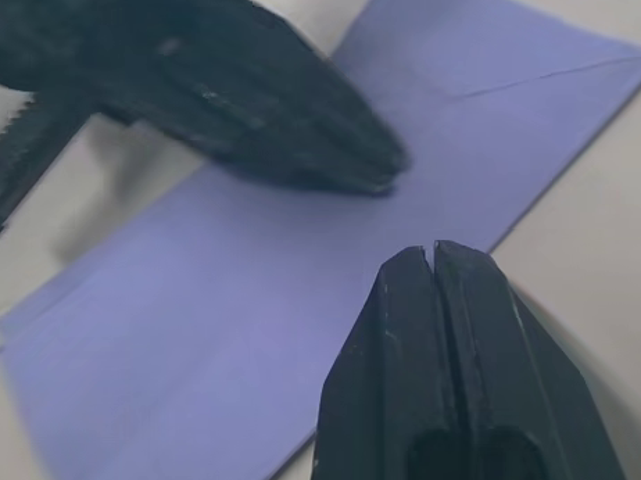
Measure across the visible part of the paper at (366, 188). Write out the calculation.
Real span ≈ 14.5 cm
Opposite edges: (53, 475), (552, 18)
Span in pixels = sqrt((552 - 53)^2 + (475 - 18)^2) = 677 px
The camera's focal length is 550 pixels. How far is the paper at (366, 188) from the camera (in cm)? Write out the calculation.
Depth = focal length * real span / span in pixels = 550 * 14.5 / 677 = 11.8 cm
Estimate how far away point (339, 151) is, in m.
0.112
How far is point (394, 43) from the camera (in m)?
0.141
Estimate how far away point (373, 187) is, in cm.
11.4
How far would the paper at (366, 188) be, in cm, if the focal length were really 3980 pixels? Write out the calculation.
Depth = focal length * real span / span in pixels = 3980 * 14.5 / 677 = 85.2 cm
